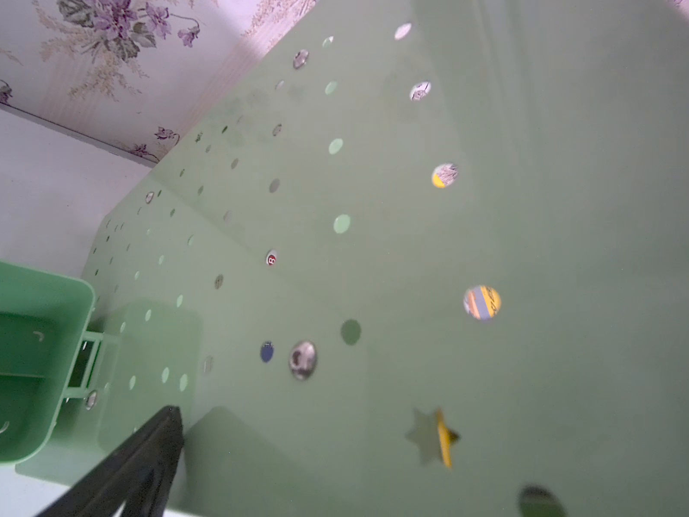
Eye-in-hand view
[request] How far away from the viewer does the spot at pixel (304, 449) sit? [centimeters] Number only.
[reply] 6.9
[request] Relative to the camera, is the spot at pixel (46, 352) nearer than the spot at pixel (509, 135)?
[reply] Nope
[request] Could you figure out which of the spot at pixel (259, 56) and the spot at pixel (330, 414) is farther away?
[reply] spot at pixel (259, 56)
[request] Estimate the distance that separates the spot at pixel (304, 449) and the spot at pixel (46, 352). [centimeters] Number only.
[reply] 26.2
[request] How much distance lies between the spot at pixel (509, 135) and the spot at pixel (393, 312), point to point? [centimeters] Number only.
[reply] 4.5
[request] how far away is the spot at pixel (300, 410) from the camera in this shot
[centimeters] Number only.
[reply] 7.3
